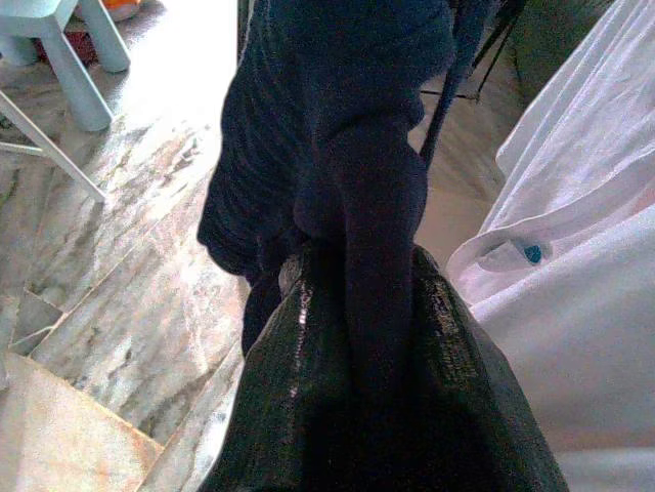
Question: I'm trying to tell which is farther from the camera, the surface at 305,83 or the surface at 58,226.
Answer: The surface at 58,226.

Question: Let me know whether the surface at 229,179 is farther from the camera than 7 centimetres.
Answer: Yes.

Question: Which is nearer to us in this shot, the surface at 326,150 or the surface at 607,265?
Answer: The surface at 326,150.

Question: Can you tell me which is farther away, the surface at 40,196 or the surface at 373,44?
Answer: The surface at 40,196.

